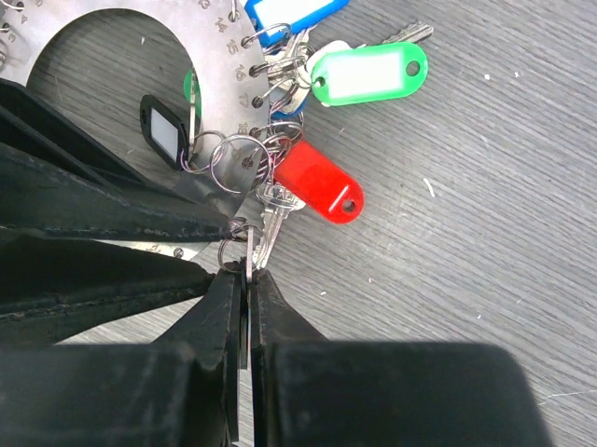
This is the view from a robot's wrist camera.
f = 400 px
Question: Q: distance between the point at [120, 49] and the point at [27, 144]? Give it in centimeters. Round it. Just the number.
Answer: 10

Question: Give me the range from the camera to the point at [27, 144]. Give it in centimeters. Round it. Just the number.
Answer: 9

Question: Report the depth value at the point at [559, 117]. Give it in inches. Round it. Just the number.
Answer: 7

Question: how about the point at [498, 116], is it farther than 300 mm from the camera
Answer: Nope.

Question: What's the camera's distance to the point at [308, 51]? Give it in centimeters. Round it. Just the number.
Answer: 17

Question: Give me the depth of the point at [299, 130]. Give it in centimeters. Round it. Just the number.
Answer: 17

